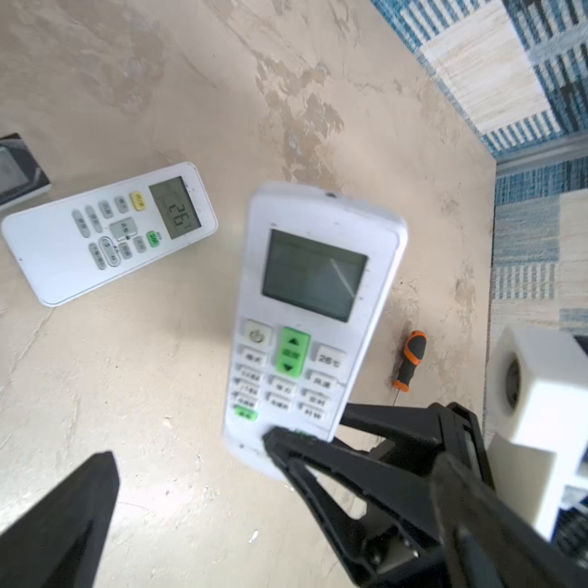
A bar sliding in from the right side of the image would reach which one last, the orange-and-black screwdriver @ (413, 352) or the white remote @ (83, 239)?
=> The white remote
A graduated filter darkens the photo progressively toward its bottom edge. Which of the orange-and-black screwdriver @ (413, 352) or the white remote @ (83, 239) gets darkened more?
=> The orange-and-black screwdriver
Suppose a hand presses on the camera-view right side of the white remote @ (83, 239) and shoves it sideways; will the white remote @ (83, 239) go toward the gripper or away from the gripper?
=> Away from the gripper
